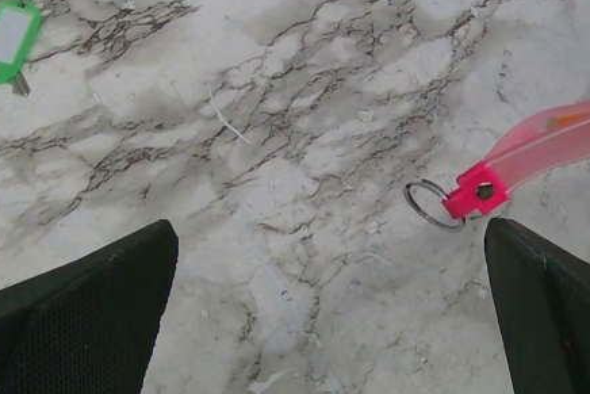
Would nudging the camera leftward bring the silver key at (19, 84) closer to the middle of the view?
Yes.
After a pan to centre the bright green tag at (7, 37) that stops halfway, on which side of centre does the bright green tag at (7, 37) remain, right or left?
Left.
